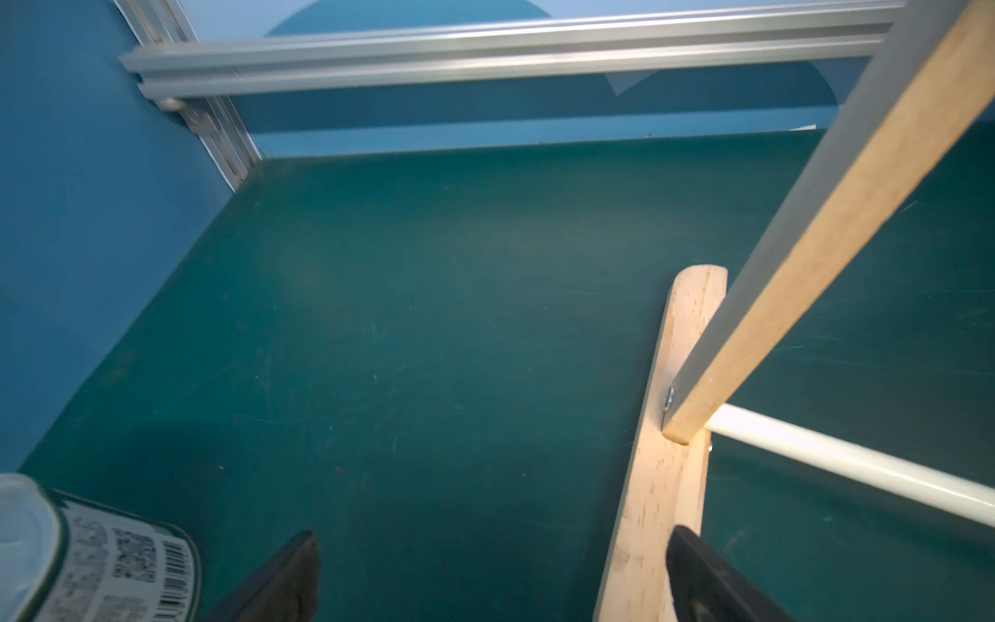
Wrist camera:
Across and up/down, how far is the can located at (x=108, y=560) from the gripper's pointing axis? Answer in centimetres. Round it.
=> Left 13 cm, down 3 cm
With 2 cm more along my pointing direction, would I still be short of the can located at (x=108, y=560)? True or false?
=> False
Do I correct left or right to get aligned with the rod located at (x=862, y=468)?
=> Right
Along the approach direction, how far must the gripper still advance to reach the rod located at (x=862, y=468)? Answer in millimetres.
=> 34 mm
